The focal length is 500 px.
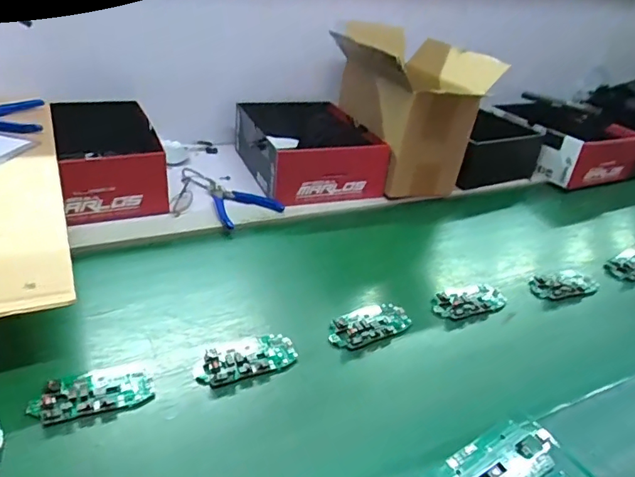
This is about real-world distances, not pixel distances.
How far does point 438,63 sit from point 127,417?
0.698 metres

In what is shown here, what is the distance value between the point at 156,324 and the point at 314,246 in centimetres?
46.0

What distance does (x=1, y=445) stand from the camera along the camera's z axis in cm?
38.1

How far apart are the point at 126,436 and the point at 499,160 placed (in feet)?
2.943

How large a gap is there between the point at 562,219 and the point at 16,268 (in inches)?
35.70

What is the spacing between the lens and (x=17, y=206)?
0.493 m

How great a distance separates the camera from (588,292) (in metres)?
0.668

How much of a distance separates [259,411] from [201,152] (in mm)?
541

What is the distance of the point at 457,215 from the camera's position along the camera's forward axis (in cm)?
88.0

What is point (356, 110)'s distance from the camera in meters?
0.869

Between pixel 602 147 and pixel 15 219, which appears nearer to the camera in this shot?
pixel 15 219

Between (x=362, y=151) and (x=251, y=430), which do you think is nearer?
(x=251, y=430)

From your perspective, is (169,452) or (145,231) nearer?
(169,452)

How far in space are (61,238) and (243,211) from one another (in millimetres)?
274

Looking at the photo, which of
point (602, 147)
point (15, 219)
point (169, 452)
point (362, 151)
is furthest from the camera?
point (602, 147)

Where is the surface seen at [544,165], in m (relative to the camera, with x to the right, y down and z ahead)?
(0.409, -0.132, 0.903)

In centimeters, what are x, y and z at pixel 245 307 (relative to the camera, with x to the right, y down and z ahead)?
(-8.2, 7.8, 56.6)

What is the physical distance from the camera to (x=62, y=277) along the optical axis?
17.67 inches

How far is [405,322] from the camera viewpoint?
22.08 inches

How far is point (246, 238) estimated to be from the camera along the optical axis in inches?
28.46

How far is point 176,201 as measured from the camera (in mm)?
719

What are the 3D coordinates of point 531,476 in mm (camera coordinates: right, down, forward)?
(158, 176, 370)

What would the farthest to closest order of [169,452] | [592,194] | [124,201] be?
[592,194] > [124,201] > [169,452]
